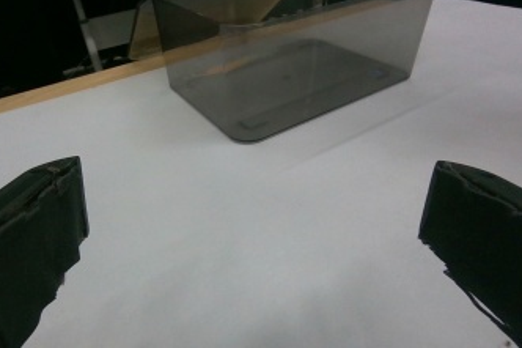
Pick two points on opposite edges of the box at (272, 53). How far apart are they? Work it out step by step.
Actual size: about 25.1 cm
Edges: (167, 66), (420, 35)
Size in the image = sqrt((420 - 167)^2 + (66 - 35)^2) = 255 px
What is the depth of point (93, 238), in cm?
22.3
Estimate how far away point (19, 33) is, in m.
1.52
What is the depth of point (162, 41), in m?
0.35
